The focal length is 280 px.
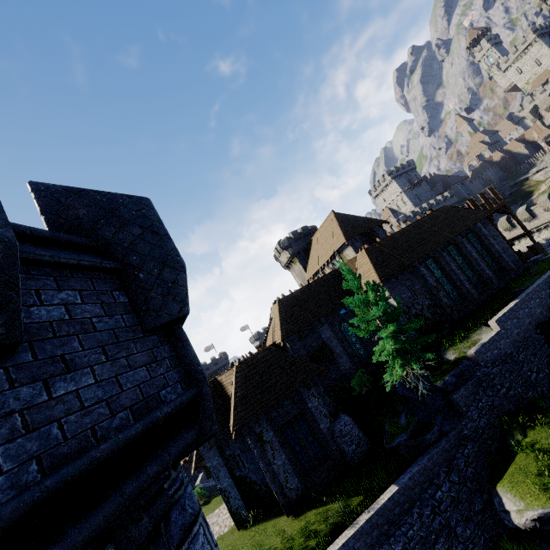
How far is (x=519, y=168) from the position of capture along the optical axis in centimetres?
7500

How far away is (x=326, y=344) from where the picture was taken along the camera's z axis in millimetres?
23156

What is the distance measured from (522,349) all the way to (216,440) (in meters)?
21.5

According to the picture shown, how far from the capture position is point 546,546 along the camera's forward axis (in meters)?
12.3

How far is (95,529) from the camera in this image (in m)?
1.79

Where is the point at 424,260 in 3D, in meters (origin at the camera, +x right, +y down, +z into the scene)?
(13.11, -1.25, 24.17)

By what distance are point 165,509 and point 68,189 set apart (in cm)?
363

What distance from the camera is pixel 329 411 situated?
18.7 metres

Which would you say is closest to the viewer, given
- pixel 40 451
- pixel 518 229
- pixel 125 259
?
pixel 40 451

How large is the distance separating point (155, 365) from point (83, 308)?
917mm

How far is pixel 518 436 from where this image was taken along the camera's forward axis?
14078mm

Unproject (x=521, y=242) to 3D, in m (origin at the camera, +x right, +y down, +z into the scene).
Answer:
(39.95, -5.23, 44.62)

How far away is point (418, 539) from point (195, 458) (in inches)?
539

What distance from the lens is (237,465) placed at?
19.2 meters

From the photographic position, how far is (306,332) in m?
23.3

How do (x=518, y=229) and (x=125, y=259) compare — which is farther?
(x=518, y=229)

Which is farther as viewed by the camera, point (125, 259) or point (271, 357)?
point (271, 357)

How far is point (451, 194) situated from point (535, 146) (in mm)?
26476

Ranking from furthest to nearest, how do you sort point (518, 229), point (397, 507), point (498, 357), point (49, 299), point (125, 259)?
point (518, 229) > point (498, 357) > point (397, 507) > point (125, 259) > point (49, 299)

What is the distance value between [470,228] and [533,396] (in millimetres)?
15668

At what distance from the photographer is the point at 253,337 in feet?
240

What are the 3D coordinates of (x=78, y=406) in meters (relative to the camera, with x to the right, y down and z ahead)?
(-1.47, 0.98, 2.05)

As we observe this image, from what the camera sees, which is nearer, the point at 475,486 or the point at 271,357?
the point at 475,486
